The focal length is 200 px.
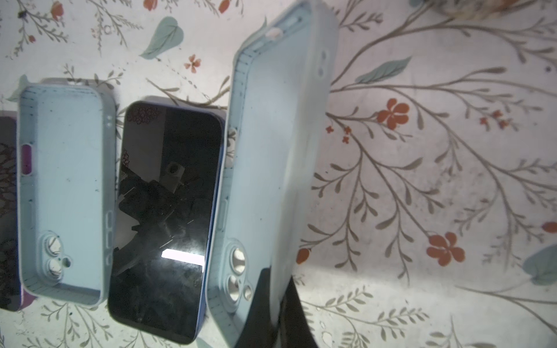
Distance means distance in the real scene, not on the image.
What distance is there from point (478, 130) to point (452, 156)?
1.7cm

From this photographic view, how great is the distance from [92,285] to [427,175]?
24.8 centimetres

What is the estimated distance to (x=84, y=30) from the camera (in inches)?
5.50

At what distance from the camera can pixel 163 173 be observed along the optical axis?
134 millimetres

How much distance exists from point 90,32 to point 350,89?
0.607 ft

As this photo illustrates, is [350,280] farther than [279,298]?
Yes

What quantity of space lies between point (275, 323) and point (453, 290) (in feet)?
0.36

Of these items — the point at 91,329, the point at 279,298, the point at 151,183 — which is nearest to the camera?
the point at 279,298

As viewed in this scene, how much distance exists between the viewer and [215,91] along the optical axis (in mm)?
126

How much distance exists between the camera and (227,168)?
0.13 metres

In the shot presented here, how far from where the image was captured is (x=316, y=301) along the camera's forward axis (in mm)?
125

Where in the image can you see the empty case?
[271, 150]

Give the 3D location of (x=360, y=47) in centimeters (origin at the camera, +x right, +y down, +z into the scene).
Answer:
(4.7, -6.5, 11.0)

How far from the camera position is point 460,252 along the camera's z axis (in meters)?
0.11

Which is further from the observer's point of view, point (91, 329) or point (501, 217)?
point (91, 329)

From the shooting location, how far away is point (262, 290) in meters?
0.08

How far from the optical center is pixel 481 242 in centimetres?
10.6

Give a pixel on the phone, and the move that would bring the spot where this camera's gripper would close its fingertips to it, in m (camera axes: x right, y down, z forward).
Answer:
(165, 211), offset (-0.078, -0.024, 0.040)

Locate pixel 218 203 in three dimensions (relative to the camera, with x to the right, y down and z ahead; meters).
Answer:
(-0.038, 0.020, 0.126)
